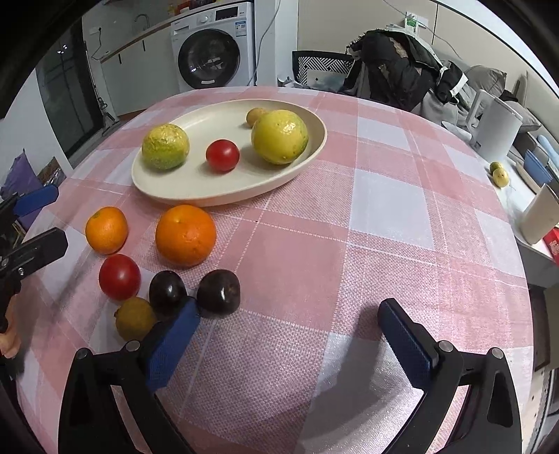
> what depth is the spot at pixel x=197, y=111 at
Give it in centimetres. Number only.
22.4
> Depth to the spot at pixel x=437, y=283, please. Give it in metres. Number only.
0.125
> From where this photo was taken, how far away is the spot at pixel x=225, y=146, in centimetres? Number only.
16.3
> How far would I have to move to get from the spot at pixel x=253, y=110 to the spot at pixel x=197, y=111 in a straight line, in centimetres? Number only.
8.0
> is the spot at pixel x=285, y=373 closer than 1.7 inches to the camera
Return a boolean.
false
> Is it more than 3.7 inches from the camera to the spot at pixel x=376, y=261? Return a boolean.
true
